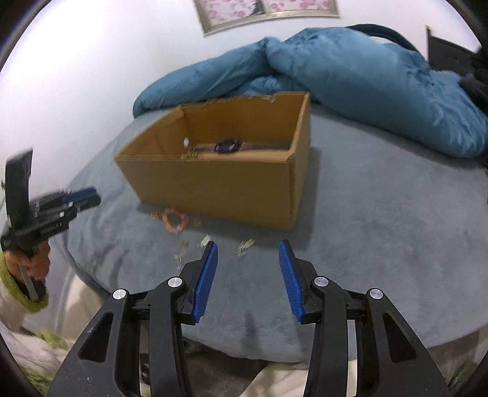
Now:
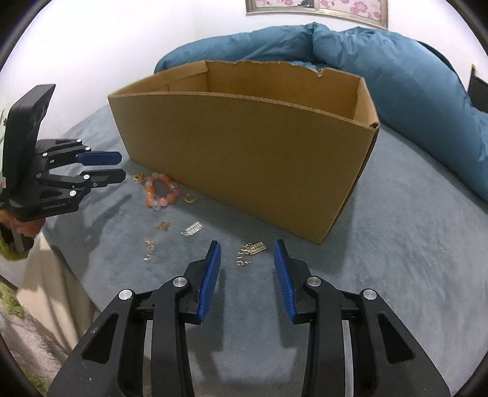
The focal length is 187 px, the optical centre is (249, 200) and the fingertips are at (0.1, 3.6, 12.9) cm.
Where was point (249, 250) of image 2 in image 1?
[244, 246]
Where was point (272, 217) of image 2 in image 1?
[255, 221]
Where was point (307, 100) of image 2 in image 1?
[265, 122]
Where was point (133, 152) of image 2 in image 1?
[144, 196]
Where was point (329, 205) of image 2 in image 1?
[283, 206]
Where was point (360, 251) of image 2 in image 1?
[323, 230]
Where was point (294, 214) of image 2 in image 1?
[266, 216]
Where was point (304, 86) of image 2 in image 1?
[261, 113]
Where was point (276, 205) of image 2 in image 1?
[254, 213]
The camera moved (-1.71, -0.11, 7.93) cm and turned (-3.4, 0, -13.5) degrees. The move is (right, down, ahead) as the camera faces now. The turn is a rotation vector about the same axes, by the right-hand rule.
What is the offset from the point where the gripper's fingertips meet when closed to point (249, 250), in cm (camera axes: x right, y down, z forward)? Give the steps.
Match in image 1: (244, 246)
Lens distortion: small
With the camera's turn undone = (244, 246) rotated by (3.4, 0, 13.5) degrees = (235, 232)
Disparity in y = 232 - 250 = -18 px
Pixels from centre = 232 - 200 = 32 px
Depth = (focal length * move down - pixels from centre * move ahead) / disparity = (187 * (-0.11) - 32 * 7.93) / (-18) = (-20.57 - 253.76) / (-18) = -274.33 / (-18) = 15.2 cm
Right of the camera = (x - centre x) * depth / focal length = (249 - 249) * 15.2 / 187 = 0.0 cm
Down from the camera = (y - centre y) * depth / focal length = (250 - 200) * 15.2 / 187 = 4.1 cm
Offset = (right, down, depth) - fingertips = (0.0, 4.1, 15.2) - (0.1, 3.6, 12.9) = (-0.1, 0.5, 2.3) cm
Between the fingers? no
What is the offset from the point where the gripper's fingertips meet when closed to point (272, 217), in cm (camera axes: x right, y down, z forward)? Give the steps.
Match in image 1: (255, 221)
Lens distortion: small
With the camera's turn undone = (255, 221) rotated by (3.4, 0, 13.5) degrees = (251, 211)
Disparity in x = 251 - 272 = -21 px
Pixels from centre = 251 - 249 = 2 px
Depth = (focal length * move right - pixels from centre * move ahead) / disparity = (187 * (-1.71) - 2 * 7.93) / (-21) = (-319.77 - 15.86) / (-21) = -335.63 / (-21) = 16.0 cm
Right of the camera = (x - centre x) * depth / focal length = (272 - 249) * 16.0 / 187 = 2.0 cm
Down from the camera = (y - centre y) * depth / focal length = (217 - 200) * 16.0 / 187 = 1.5 cm
Offset = (right, down, depth) - fingertips = (2.0, 1.5, 16.0) - (0.1, 3.6, 12.9) = (1.9, -2.1, 3.1) cm
Between the fingers? no
